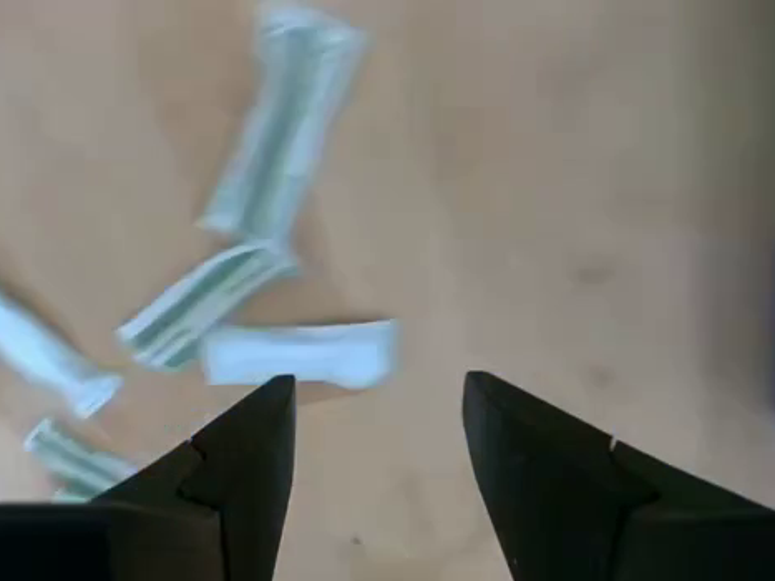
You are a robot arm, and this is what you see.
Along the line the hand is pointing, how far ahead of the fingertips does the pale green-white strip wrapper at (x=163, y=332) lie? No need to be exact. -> Roughly 5 in.
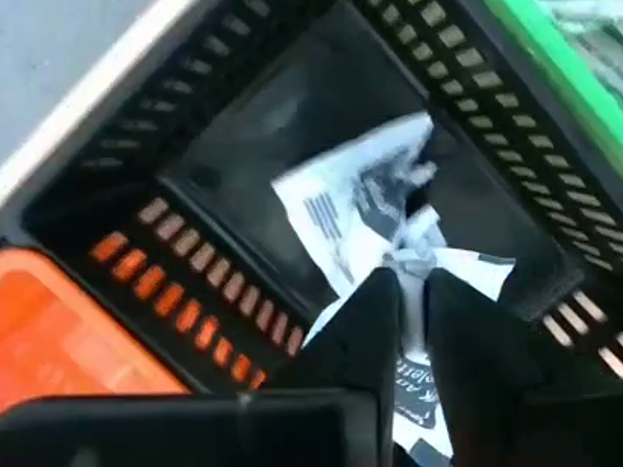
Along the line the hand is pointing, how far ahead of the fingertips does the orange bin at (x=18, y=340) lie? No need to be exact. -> Roughly 2 in.
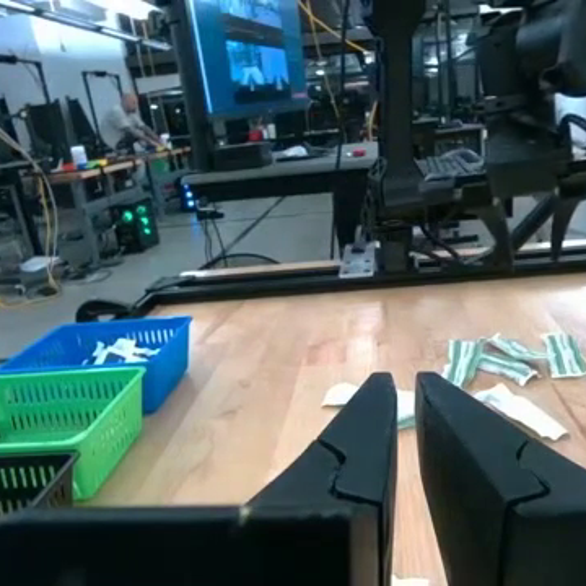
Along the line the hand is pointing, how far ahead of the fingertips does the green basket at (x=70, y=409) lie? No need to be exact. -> Roughly 12 in.
